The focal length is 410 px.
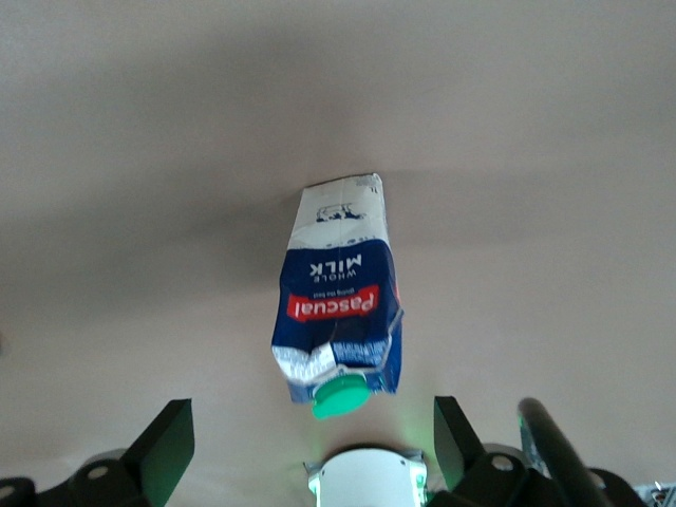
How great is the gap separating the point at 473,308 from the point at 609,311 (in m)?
0.160

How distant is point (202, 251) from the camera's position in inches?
16.50

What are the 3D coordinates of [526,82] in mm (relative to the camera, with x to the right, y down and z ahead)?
(152, -140, 330)

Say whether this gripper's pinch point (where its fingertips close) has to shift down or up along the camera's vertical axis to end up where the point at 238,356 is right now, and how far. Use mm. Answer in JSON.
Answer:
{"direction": "down", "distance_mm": 66}

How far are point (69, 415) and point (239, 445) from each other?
0.792 feet

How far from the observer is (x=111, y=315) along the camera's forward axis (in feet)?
1.529

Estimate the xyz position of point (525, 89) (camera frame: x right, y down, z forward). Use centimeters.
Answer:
(15.2, -13.6, 33.3)

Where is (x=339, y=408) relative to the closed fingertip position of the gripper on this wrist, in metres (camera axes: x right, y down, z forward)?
(0.010, 0.030, 0.076)

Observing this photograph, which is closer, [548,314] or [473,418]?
[548,314]

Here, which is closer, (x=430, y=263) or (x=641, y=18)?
(x=641, y=18)

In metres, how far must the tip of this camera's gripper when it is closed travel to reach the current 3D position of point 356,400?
0.082

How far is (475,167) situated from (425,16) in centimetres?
13.4

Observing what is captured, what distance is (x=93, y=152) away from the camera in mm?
359

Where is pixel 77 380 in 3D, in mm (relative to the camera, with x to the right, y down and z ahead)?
(-343, 164, 529)

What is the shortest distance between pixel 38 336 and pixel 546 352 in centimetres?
61.8

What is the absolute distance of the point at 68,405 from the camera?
0.557 m

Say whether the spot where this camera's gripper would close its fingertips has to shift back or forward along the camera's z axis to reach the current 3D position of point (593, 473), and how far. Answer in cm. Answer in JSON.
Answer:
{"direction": "back", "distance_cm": 6.7}

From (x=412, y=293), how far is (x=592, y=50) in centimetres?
27.0

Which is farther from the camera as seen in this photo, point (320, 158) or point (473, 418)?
point (473, 418)

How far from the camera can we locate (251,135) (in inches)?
13.89

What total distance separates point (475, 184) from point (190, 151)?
0.855 ft

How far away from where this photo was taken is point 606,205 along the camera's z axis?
39.3 cm

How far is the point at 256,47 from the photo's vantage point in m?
0.314

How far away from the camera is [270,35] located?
0.310 metres

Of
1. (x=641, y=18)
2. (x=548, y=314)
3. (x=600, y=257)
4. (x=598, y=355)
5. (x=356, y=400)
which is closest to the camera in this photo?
(x=356, y=400)

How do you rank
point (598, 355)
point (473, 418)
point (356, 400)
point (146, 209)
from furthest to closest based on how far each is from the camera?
point (473, 418) → point (598, 355) → point (146, 209) → point (356, 400)

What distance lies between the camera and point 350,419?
22.87 inches
